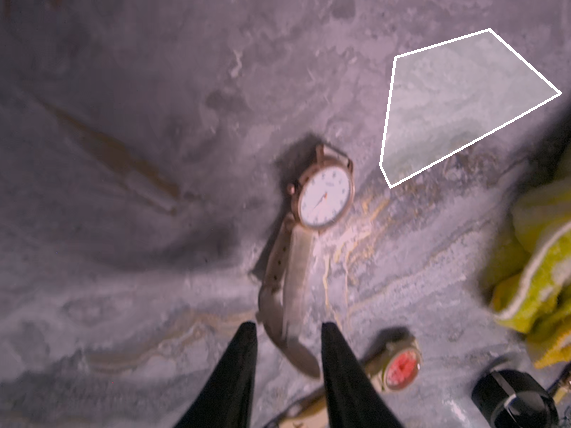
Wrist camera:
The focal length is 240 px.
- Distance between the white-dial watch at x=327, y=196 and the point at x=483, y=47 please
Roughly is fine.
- Approximately 4 inches.
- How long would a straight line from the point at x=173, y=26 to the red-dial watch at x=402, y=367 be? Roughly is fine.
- Approximately 8 inches.
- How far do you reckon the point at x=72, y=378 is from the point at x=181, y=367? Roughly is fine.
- Approximately 2 inches.
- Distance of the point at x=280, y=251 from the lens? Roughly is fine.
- Approximately 5 inches.
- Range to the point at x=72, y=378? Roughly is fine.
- Approximately 5 inches.
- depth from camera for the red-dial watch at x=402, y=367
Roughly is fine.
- Approximately 6 inches.
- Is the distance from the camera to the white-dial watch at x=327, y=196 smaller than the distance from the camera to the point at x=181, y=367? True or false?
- True.
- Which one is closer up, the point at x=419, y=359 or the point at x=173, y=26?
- The point at x=173, y=26.
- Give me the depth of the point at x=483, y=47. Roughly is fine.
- Approximately 4 inches.
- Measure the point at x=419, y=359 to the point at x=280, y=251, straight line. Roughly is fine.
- Approximately 5 inches.
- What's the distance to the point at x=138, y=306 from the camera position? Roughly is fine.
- Approximately 4 inches.
